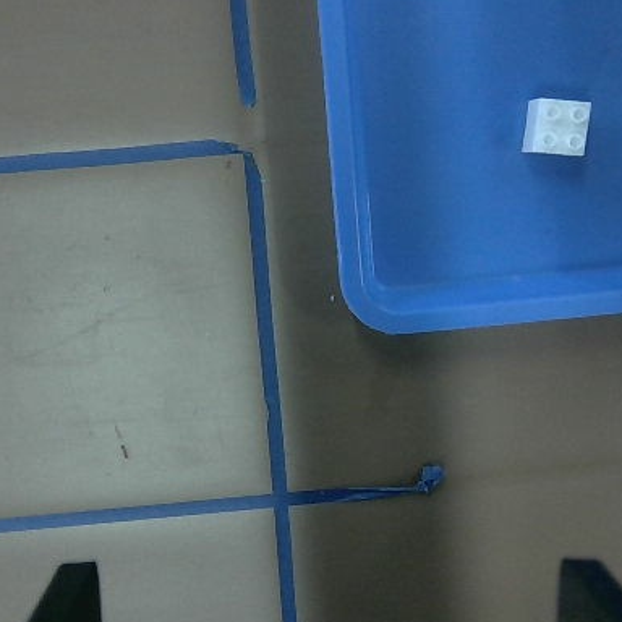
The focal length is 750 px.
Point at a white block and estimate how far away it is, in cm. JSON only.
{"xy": [556, 122], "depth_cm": 45.6}
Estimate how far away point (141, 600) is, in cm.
52.7
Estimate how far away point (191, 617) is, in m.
0.530
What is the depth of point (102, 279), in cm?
48.8
